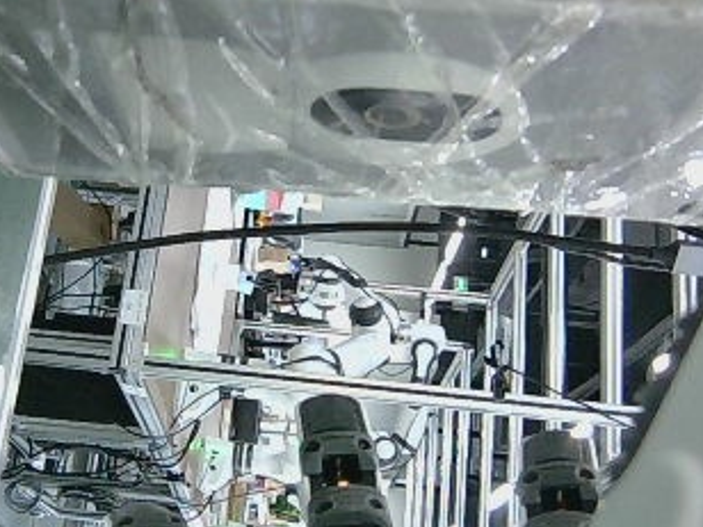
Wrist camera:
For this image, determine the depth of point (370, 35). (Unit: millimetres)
about 174 millimetres
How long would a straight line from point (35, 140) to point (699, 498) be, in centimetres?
about 17.1 centimetres
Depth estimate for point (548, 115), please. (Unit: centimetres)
about 19.8 centimetres
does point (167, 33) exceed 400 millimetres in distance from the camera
no
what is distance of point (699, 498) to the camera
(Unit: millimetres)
about 92 millimetres
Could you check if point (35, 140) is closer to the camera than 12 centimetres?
no
